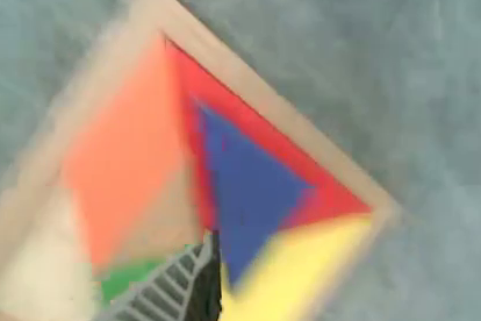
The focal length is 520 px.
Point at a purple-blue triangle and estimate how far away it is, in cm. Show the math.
Location: (256, 188)
Edge pixels: (213, 196), (304, 181)
Apparent size = sqrt((304 - 213)^2 + (196 - 181)^2) = 92 px
True size ≈ 3.5 cm
Distance = focal length * true size / apparent size = 520 * 3.5 / 92 = 19.8 cm
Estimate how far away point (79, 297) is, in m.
0.176
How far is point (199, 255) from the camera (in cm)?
11.8
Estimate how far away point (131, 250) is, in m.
0.177
